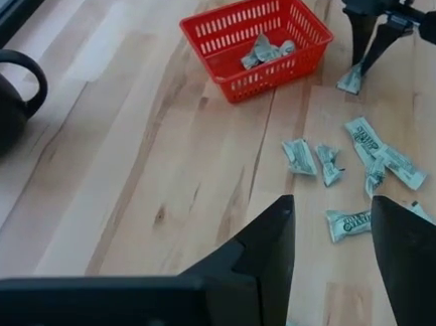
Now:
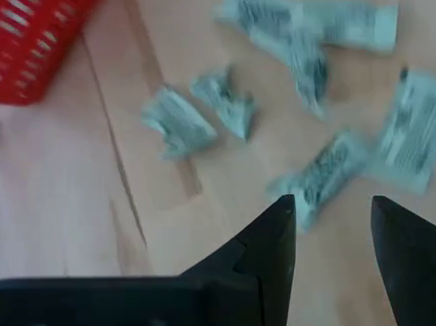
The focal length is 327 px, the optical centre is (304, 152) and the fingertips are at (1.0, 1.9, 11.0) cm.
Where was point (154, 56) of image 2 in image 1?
[304, 122]
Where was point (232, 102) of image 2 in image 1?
[334, 166]
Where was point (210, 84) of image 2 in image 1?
[328, 152]
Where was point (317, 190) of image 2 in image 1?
[351, 226]
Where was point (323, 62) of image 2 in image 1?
[383, 176]
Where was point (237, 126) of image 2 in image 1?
[329, 178]
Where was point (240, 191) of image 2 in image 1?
[311, 205]
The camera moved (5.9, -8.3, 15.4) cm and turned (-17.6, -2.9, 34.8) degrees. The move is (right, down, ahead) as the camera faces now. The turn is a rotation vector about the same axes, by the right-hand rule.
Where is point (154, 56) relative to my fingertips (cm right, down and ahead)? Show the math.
Match in image 1: (304, 122)
Lens distortion: small
Corrected for the turn = (304, 122) rotated by (17.6, 2.9, -34.8) degrees = (271, 22)
Shift in x = 271 - 154 = 117 px
Pixels from centre = 271 - 304 = -33 px
Depth = (focal length × move right - pixels from centre × move ahead) / shift = (327 × 5.9 - (-33) × 15.4) / 117 = (1929.3 - (-508.2)) / 117 = 2437.5 / 117 = 20.8 cm
Right of the camera = (x - centre x) × depth / focal length = (154 - 304) × 20.8 / 327 = -9.5 cm
Down from the camera = (y - centre y) × depth / focal length = (56 - 152) × 20.8 / 327 = -6.1 cm
Offset = (right, down, depth) - fingertips = (-9.5, -6.1, 20.8) - (1.0, 1.9, 11.0) = (-10.5, -8.0, 9.8) cm
Would closing now pinch that exact spot? no
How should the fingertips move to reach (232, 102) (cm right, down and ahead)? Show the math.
Match in image 1: (334, 166)
Lens distortion: small
Corrected for the turn = (334, 166) rotated by (17.6, 2.9, -34.8) degrees = (323, 43)
Shift in x = 323 - 232 = 91 px
Pixels from centre = 323 - 304 = 19 px
Depth = (focal length × move right - pixels from centre × move ahead) / shift = (327 × 5.9 - 19 × 15.4) / 91 = (1929.3 - 292.6) / 91 = 1636.7 / 91 = 18.0 cm
Right of the camera = (x - centre x) × depth / focal length = (232 - 304) × 18.0 / 327 = -4.0 cm
Down from the camera = (y - centre y) × depth / focal length = (102 - 152) × 18.0 / 327 = -2.8 cm
Offset = (right, down, depth) - fingertips = (-4.0, -2.8, 18.0) - (1.0, 1.9, 11.0) = (-5.0, -4.7, 7.0) cm
Would closing now pinch that exact spot? no
